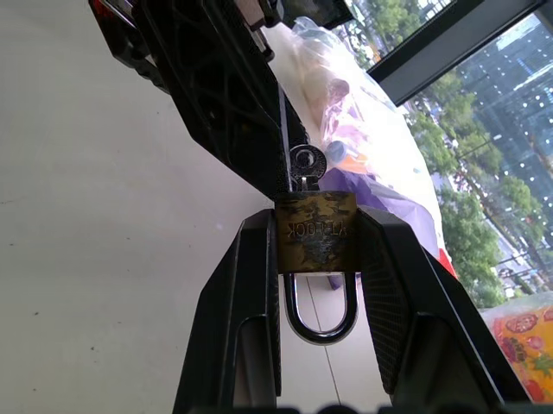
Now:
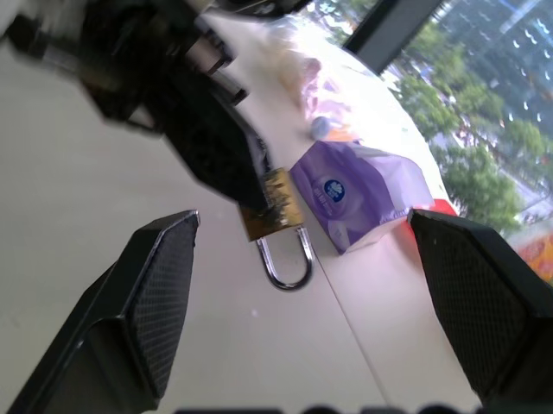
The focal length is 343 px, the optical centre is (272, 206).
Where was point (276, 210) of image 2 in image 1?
moved
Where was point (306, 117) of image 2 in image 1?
[324, 138]
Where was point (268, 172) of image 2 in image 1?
moved
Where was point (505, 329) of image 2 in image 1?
on the gripper
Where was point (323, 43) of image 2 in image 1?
[353, 66]
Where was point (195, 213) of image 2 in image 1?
moved
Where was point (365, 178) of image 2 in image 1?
hidden
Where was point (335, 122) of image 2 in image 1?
[352, 150]
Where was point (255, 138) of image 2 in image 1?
moved
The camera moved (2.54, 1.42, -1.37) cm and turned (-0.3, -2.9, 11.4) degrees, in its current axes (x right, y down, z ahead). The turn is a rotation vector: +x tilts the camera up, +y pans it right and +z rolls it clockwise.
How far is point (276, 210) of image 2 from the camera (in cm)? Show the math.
In image 1: it moved, so can't triangulate
Depth ≈ 14.6 cm
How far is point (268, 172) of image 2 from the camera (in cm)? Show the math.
In image 1: it moved, so can't triangulate
Depth ≈ 14.6 cm
